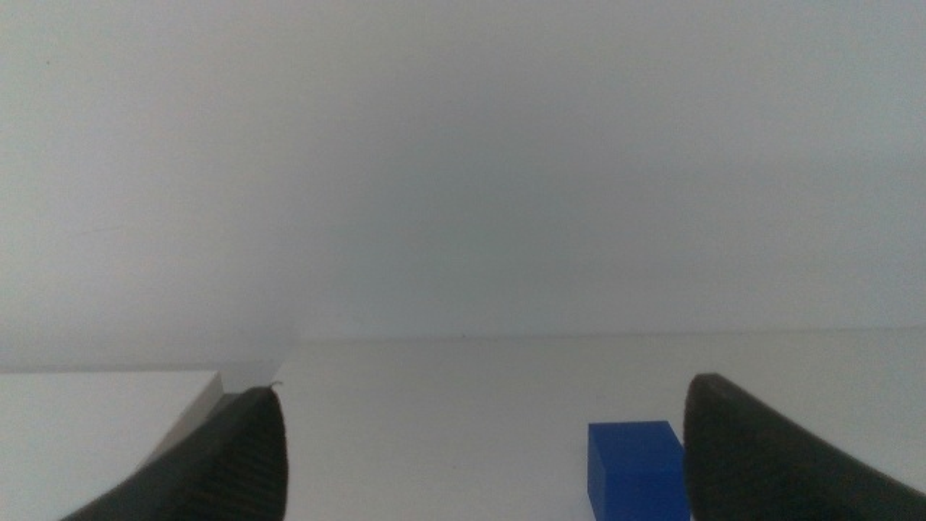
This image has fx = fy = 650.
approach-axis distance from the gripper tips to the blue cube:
219 mm
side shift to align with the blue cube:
Right 97 mm
